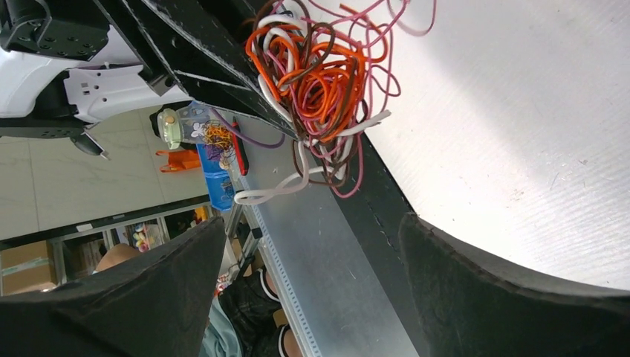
Question: Give me the direct distance from the point at (300, 296) to the point at (397, 155).
A. 19 inches
B. 30 inches
Answer: A. 19 inches

Question: Depth to the point at (349, 116), please.
A. 5 inches
B. 10 inches
C. 20 inches
Answer: A. 5 inches

Question: What's the range from the camera to the point at (404, 108)?
A. 28 inches
B. 52 inches
C. 99 inches
D. 15 inches
Answer: D. 15 inches

Question: Which is nearer to the camera, would you say: the point at (134, 95) or the point at (300, 296)?
A. the point at (134, 95)
B. the point at (300, 296)
Answer: A. the point at (134, 95)

Question: depth from camera for the point at (397, 155)
A. 16 inches
B. 11 inches
Answer: A. 16 inches

Question: Is it the point at (310, 334) or the point at (178, 187) that's farther from the camera?
A. the point at (310, 334)
B. the point at (178, 187)
Answer: B. the point at (178, 187)

Question: What is the direct line distance between the point at (178, 187) and the point at (404, 108)?
A. 16 inches
B. 105 inches
C. 56 inches
D. 30 inches
Answer: B. 105 inches

Question: Please determine how far apart the point at (134, 95) and the point at (349, 116) are.
A. 4 inches
B. 6 inches
C. 10 inches
D. 17 inches
Answer: D. 17 inches

